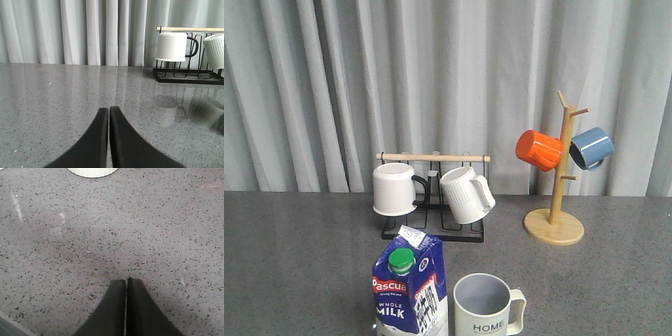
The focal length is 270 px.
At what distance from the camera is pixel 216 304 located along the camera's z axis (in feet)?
0.768

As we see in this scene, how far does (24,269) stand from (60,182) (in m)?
0.113

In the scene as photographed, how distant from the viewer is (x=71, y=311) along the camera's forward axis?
0.231 metres

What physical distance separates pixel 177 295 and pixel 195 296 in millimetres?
15

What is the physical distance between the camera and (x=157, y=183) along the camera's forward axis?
1.020 feet

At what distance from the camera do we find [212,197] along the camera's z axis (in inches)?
11.84

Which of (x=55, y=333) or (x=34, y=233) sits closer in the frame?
(x=55, y=333)

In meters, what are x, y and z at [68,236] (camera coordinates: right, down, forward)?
(-0.042, -0.016, 0.270)

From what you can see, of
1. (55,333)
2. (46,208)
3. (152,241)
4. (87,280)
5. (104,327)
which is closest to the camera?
(104,327)

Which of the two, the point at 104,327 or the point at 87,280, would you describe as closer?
the point at 104,327

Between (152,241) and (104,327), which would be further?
(152,241)

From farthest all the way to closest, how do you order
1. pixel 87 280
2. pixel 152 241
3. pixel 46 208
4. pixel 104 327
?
1. pixel 46 208
2. pixel 152 241
3. pixel 87 280
4. pixel 104 327

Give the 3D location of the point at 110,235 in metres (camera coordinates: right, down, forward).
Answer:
(-0.001, -0.017, 0.271)

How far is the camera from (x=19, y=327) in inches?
8.90

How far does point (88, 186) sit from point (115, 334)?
9.91 inches

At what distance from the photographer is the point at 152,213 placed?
0.287 m

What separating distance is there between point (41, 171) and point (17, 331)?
181 mm

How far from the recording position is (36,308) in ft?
0.765

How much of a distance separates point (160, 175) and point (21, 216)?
0.164 m

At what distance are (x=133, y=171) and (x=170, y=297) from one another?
161 millimetres

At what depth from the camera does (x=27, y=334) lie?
0.224 metres

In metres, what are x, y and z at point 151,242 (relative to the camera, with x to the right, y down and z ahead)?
(0.039, -0.010, 0.267)

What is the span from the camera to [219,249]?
0.264m
